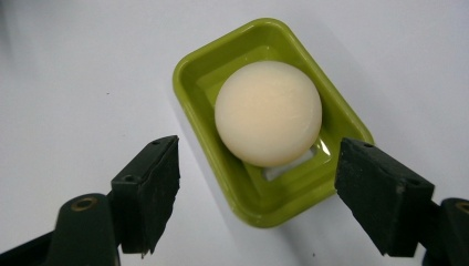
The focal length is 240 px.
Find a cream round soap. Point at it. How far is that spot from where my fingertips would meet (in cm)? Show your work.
Where the fingertips would meet: at (253, 146), depth ≈ 11.2 cm
Cream round soap: at (268, 104), depth ≈ 14.3 cm
Forward = object depth - fingertip depth = 14.3 - 11.2 = 3.1 cm
Right of the fingertips ≈ 1.1 cm
Down from the fingertips ≈ -2.3 cm
Distance = √(forward² + right² + down²) = √(3.1² + 1.1² + (-2.3)²) = 4.0 cm
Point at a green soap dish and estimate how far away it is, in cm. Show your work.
Pixel: (266, 202)
Edges: (224, 35), (318, 201)
Span in the image = √((318 - 224)² + (201 - 35)²) = 191 px
Real span ≈ 12.8 cm
Distance from the camera = focal length × real span / span in the image = 240 × 12.8 / 191 = 16.1 cm
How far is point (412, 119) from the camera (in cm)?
17.5
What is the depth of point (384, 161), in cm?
7.5
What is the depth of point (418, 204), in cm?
6.4
